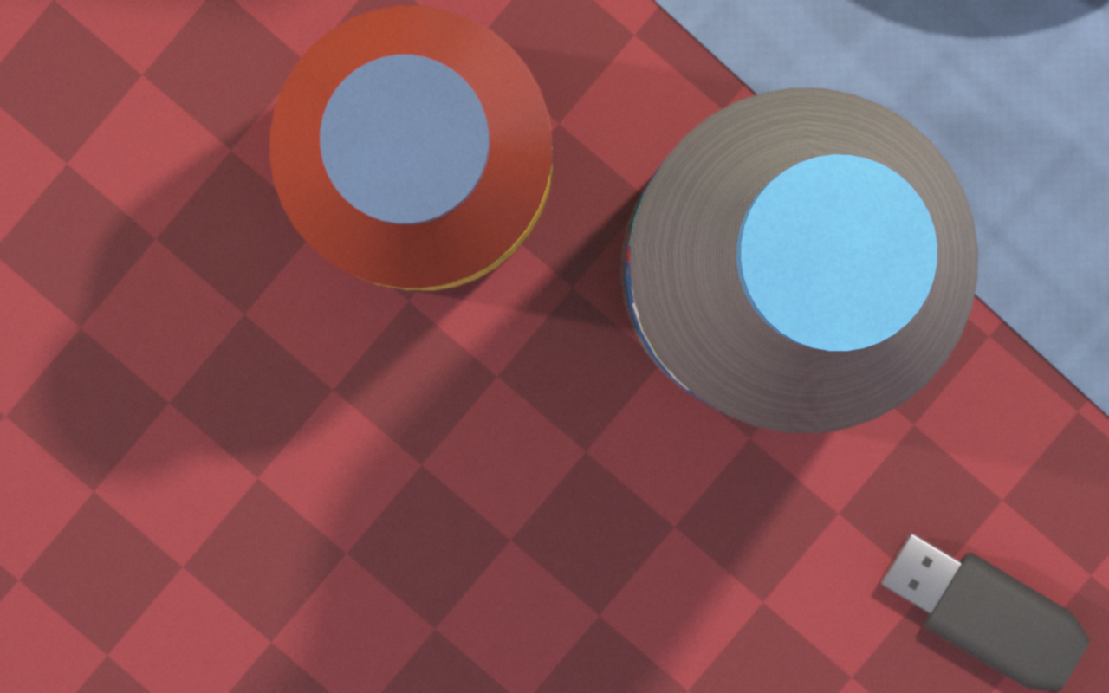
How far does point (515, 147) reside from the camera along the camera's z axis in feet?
2.710

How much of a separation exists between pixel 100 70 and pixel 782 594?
0.576ft

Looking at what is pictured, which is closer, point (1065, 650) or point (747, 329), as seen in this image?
point (747, 329)

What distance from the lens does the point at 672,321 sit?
76.9cm

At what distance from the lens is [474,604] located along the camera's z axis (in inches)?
36.24

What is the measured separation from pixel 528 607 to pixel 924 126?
5.01 inches

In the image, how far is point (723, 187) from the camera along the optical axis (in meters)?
0.751

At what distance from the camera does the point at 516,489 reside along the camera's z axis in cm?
92.0

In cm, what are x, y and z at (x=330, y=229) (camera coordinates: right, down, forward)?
(-4.1, -2.2, 82.9)

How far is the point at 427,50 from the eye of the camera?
82.2 centimetres

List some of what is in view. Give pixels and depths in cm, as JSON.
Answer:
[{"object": "bottle", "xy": [411, 148], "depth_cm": 80.2}]

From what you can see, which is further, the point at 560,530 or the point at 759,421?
the point at 560,530

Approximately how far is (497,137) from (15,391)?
5.86 inches

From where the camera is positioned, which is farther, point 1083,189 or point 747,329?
point 1083,189

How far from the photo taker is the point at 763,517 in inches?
36.24

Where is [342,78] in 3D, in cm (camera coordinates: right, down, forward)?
(-3.9, -4.9, 82.1)

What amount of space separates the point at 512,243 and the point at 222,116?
4.15 inches

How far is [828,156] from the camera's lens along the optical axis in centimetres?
68.8
